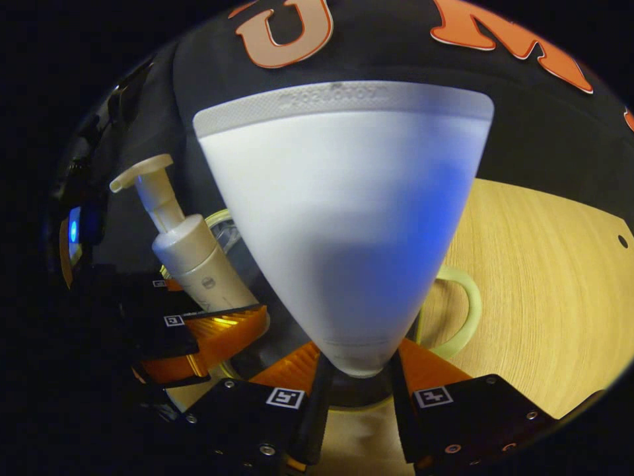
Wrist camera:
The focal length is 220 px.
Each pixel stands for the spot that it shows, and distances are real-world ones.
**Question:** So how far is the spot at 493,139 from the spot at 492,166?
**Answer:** Around 8.3cm, point to point.

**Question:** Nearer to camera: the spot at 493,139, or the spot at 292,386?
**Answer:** The spot at 292,386, it seems.

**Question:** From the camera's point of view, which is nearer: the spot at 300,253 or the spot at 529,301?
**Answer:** It looks like the spot at 300,253 is nearer.

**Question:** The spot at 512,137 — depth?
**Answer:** 23.4cm or so.

